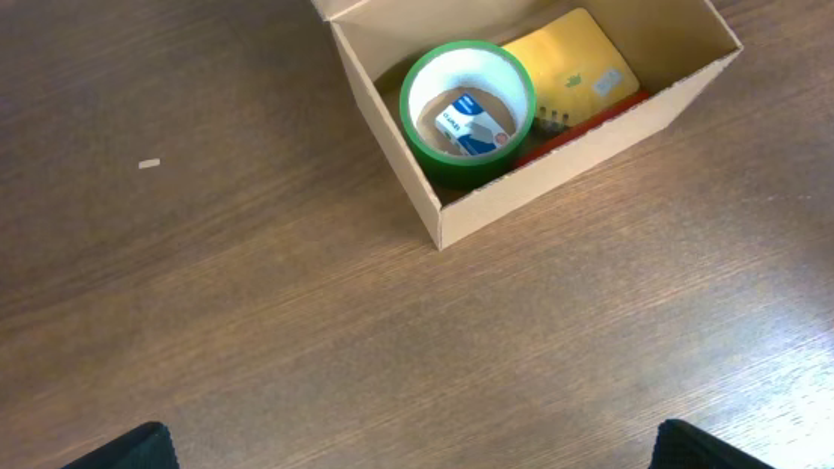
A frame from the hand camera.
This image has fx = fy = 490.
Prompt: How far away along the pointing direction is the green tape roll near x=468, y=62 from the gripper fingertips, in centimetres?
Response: 31.0

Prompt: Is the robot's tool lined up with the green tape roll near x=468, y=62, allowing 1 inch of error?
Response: No

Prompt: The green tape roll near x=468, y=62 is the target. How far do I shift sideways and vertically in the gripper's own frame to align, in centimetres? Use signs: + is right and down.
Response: 3.4, -5.3

